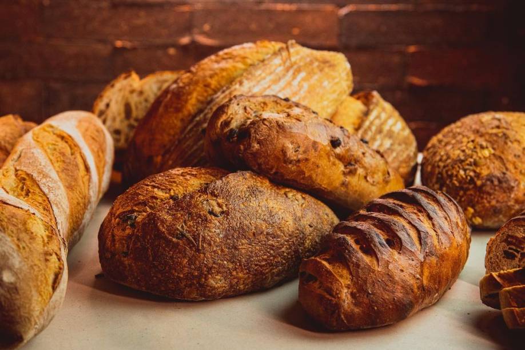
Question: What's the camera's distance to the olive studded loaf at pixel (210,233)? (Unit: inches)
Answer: approximately 33.0 inches

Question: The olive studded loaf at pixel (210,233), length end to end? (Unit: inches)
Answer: approximately 8.9 inches

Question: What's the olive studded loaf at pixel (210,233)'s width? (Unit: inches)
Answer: approximately 4.9 inches

